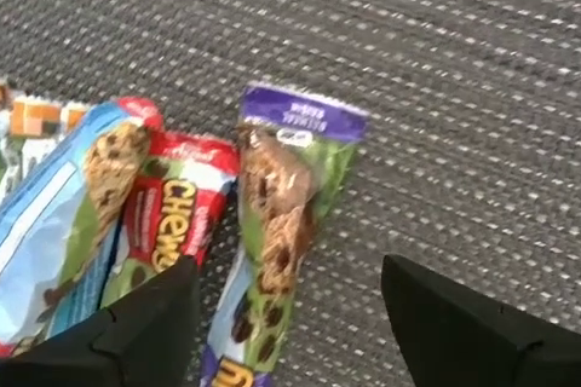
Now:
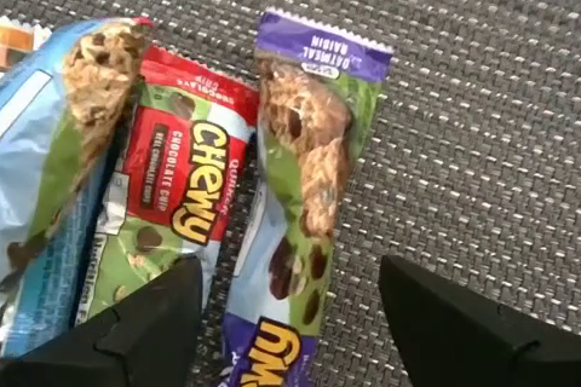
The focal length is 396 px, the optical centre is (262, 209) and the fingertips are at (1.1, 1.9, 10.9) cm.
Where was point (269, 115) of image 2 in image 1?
[244, 181]
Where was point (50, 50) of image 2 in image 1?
[76, 143]
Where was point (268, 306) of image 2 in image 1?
[229, 346]
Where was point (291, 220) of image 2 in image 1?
[252, 278]
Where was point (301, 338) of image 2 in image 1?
[255, 373]
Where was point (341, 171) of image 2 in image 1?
[302, 234]
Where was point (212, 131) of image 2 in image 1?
[183, 185]
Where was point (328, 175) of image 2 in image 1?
[286, 241]
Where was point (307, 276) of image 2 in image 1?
[260, 325]
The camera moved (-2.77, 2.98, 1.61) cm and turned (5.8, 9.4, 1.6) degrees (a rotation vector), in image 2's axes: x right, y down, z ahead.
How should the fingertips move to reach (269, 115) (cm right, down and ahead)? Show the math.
Match in image 1: (244, 181)
Lens distortion: small
With the camera's turn undone = (244, 181) rotated by (-5.8, -9.4, -1.6) degrees = (178, 222)
Disparity in y = 222 − 115 = 107 px
Pixels from centre = 222 − 209 = 13 px
Depth = (focal length × move down − pixels from centre × move ahead) ÷ disparity = (396 × 2.98 − 13 × 1.61) ÷ 107 = (1180.08 − 20.93) ÷ 107 = 1159.15 ÷ 107 = 10.8 cm
Right of the camera = (x − centre x) × depth ÷ focal length = (269 − 262) × 10.8 ÷ 396 = 0.2 cm
Down from the camera = (y − centre y) × depth ÷ focal length = (115 − 209) × 10.8 ÷ 396 = -2.6 cm
From the fingertips = (right, down, depth) − fingertips = (0.2, -2.6, 10.8) − (1.1, 1.9, 10.9) = (-0.9, -4.5, -0.1) cm
If I closed now, would that point be between the fingertips? no
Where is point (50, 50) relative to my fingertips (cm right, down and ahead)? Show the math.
Match in image 1: (76, 143)
Lens distortion: small
With the camera's turn undone = (76, 143) rotated by (-5.8, -9.4, -1.6) degrees = (-9, 186)
Disparity in y = 186 − 50 = 136 px
Pixels from centre = 186 − 209 = -23 px
Depth = (focal length × move down − pixels from centre × move ahead) ÷ disparity = (396 × 2.98 − (-23) × 1.61) ÷ 136 = (1180.08 − (-37.03)) ÷ 136 = 1217.11 ÷ 136 = 8.9 cm
Right of the camera = (x − centre x) × depth ÷ focal length = (50 − 262) × 8.9 ÷ 396 = -4.8 cm
Down from the camera = (y − centre y) × depth ÷ focal length = (50 − 209) × 8.9 ÷ 396 = -3.6 cm
From the fingertips = (right, down, depth) − fingertips = (-4.8, -3.6, 8.9) − (1.1, 1.9, 10.9) = (-5.9, -5.5, -2.0) cm
If I closed now, would that point be between the fingertips? no
